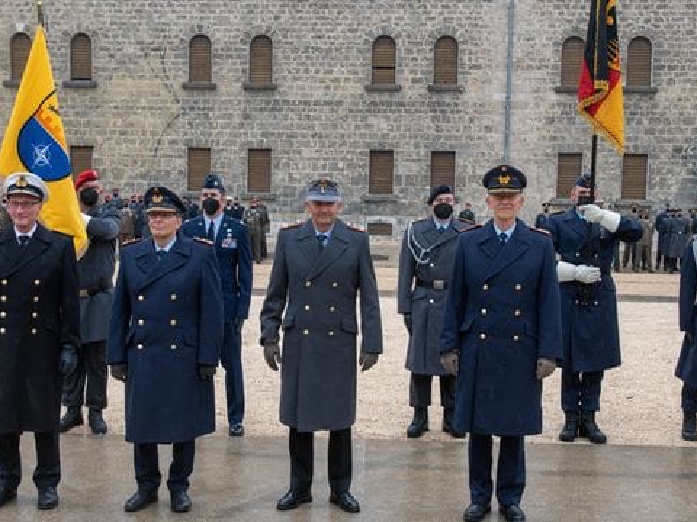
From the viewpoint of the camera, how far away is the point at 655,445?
7809 mm

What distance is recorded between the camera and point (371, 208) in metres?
29.8

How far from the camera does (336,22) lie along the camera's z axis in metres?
29.1

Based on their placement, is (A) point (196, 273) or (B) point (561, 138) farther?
(B) point (561, 138)

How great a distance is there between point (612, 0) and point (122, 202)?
712 inches

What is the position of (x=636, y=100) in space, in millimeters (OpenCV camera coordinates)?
(8451, -4707, 29108)

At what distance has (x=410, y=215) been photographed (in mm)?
29798

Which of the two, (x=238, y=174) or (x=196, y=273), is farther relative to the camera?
(x=238, y=174)

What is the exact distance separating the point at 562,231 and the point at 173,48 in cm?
2333

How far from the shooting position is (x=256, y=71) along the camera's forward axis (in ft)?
96.8

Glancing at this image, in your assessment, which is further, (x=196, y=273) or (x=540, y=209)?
(x=540, y=209)

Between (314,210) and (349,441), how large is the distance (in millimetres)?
1466

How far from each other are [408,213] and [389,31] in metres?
5.46

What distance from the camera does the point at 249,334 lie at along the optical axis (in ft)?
42.8

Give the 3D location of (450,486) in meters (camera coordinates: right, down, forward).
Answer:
(0.69, 1.51, 6.62)

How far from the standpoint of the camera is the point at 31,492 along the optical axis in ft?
20.7

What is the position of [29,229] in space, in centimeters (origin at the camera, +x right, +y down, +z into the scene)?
(-197, -19, 603)

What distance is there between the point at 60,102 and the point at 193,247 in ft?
83.1

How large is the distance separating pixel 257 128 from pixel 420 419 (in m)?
22.3

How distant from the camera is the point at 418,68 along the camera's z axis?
1149 inches

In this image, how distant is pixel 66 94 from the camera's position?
29506mm
